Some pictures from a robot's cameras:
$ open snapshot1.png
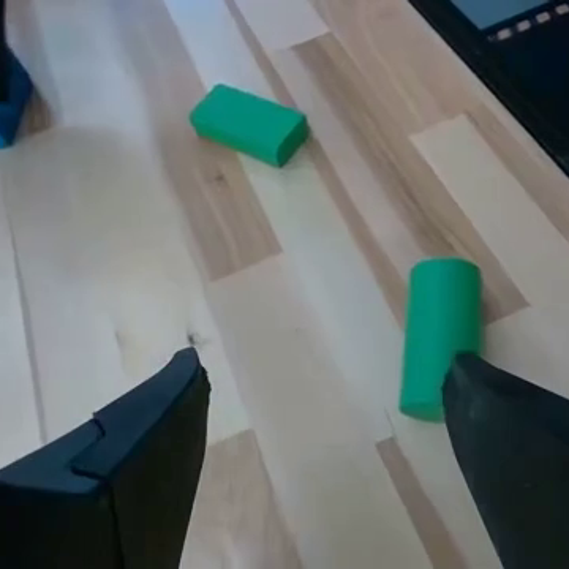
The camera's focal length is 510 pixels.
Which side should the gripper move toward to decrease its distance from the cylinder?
Right
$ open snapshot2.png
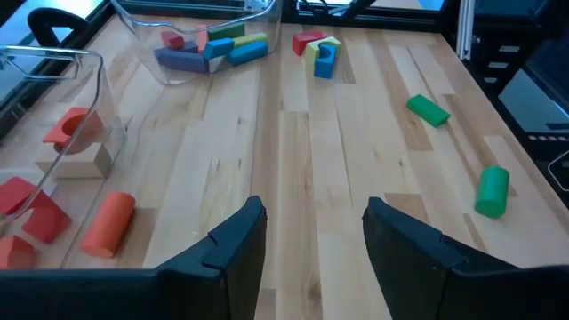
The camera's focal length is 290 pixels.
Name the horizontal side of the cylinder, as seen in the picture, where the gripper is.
Right
